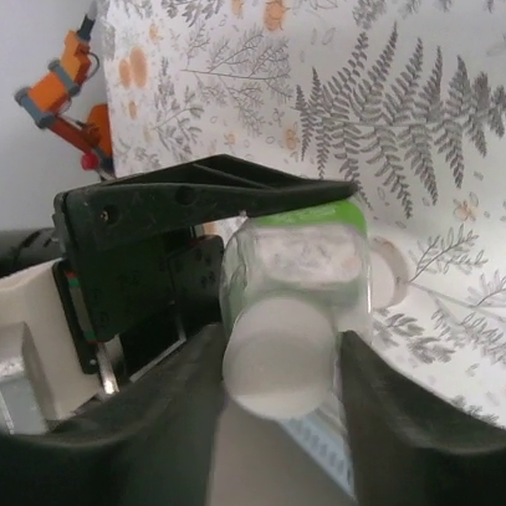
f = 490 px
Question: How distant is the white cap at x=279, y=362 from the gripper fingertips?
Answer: 13 mm.

